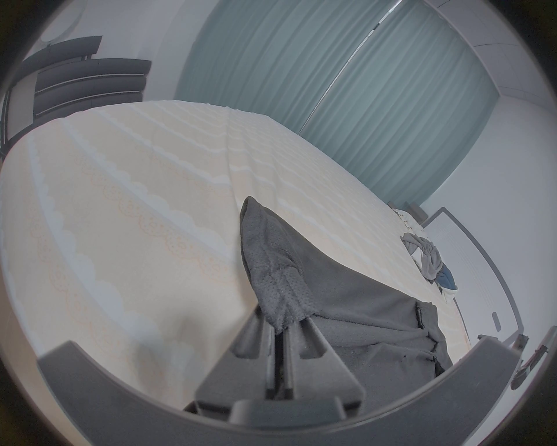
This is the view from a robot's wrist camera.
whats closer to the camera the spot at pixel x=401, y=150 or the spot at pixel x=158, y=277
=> spot at pixel x=158, y=277
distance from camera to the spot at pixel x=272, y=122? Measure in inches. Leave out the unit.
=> 37.0
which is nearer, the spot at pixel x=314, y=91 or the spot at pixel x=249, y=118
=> spot at pixel x=249, y=118
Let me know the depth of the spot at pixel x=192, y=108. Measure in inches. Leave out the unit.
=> 13.7
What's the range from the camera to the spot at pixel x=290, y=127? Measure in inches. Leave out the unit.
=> 52.0
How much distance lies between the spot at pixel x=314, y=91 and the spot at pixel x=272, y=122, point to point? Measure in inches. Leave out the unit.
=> 25.4
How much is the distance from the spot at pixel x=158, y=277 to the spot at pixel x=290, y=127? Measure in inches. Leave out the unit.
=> 62.8
